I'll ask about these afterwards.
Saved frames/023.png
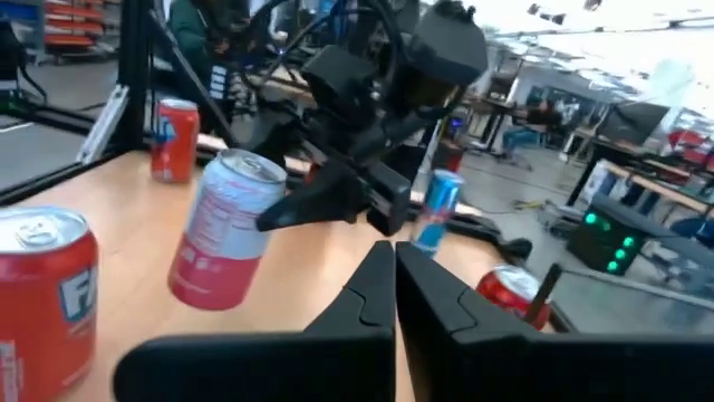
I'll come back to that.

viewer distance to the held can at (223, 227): 0.257 metres
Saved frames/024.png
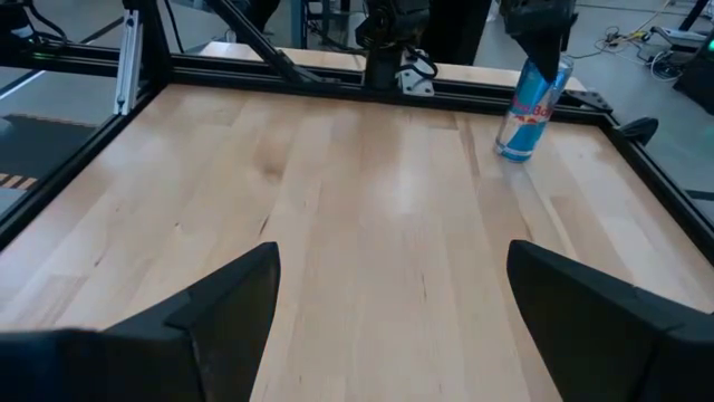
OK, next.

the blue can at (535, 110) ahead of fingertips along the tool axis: 0.360 metres
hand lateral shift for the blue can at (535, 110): right by 0.208 metres
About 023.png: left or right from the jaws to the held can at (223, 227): left
